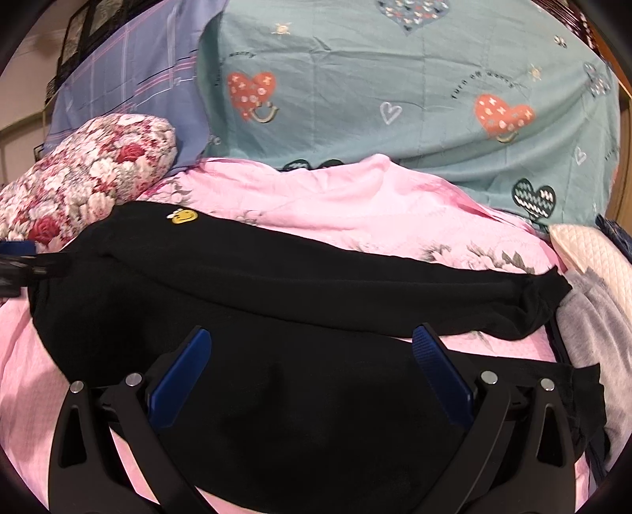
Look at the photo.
Find the distance between the pink sheet at (340, 198) and the spot at pixel (387, 157). Don't use digits.
Answer: six inches
Find the distance between the spot at pixel (461, 351) and the spot at pixel (403, 435). Don't use digits.
Answer: four inches
Find the distance between the spot at pixel (320, 434) and the spot at pixel (322, 198). Don't use digits.
Answer: thirteen inches
Find the distance between the spot at pixel (414, 253) and the spot at pixel (190, 201). Don't use digits.
Answer: seventeen inches
Check whether the spot at pixel (320, 434) lies at a greater depth than the pink sheet at (340, 198).
Answer: nope
